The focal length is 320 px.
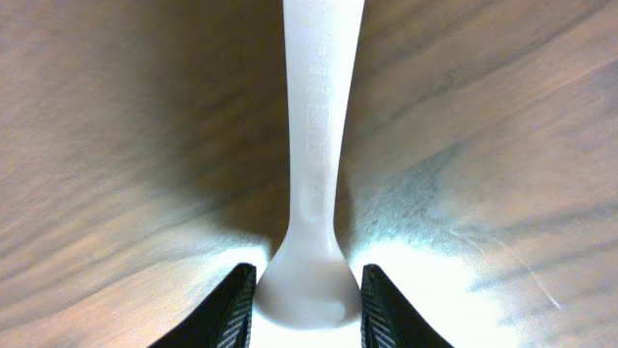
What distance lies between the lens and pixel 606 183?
0.11 metres

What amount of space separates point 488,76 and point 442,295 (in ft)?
0.26

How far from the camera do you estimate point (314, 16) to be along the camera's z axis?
0.07 metres

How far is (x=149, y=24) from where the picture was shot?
0.294 ft

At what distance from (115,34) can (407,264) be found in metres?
0.12

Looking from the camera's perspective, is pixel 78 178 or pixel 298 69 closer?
pixel 298 69

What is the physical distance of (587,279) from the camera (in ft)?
0.39

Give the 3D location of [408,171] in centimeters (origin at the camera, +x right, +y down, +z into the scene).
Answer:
(3.3, -0.1, 10.4)

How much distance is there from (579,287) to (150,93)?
165mm

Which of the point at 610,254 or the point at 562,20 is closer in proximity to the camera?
the point at 562,20

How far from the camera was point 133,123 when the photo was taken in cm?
9.9

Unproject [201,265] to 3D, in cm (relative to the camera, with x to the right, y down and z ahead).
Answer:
(-3.9, 3.3, 11.5)

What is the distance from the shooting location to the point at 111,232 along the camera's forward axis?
11.1cm

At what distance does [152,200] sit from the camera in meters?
0.11

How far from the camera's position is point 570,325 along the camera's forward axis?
12.4cm

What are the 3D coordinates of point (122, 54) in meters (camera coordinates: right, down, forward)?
(-0.055, -0.035, 0.092)

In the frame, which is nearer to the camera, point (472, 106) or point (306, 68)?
point (306, 68)

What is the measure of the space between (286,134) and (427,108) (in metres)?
0.04

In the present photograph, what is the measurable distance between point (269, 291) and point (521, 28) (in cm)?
10.4

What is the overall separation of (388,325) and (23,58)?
0.12 meters

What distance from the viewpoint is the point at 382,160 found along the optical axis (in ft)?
0.34
